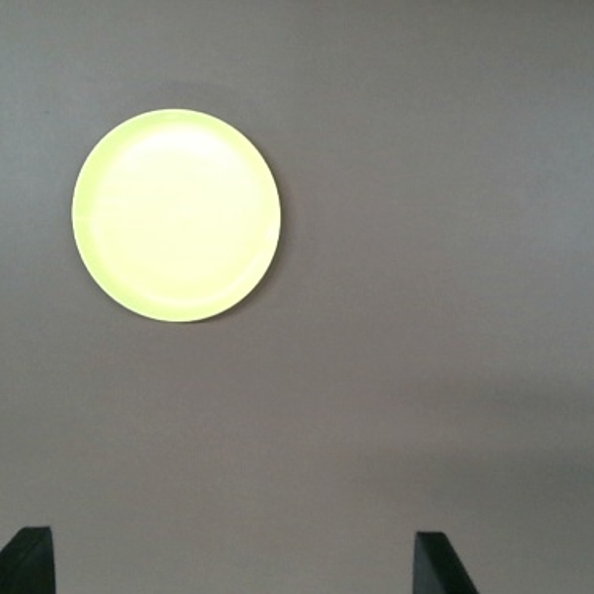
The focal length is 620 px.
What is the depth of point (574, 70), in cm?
52.7
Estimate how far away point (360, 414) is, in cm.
56.8
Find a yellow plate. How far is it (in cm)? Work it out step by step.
Position in the image: (176, 206)
Opposite edges: (176, 110), (176, 320)
Apparent size = 320 − 110 = 210 px
Actual size ≈ 18.6 cm
Distance from the camera = focal length × actual size / apparent size = 620 × 18.6 / 210 = 54.9 cm
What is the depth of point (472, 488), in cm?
57.1
